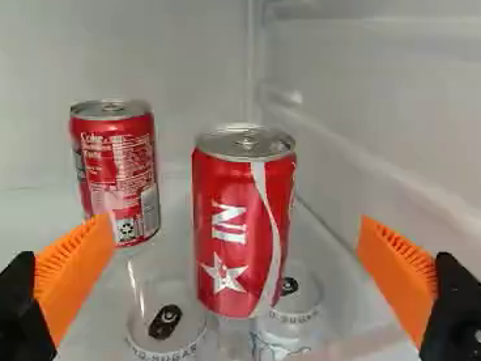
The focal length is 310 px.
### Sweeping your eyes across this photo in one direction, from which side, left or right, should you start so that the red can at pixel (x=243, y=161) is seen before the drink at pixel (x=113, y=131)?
right

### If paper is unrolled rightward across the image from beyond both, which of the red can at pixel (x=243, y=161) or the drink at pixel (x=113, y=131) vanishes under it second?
the red can

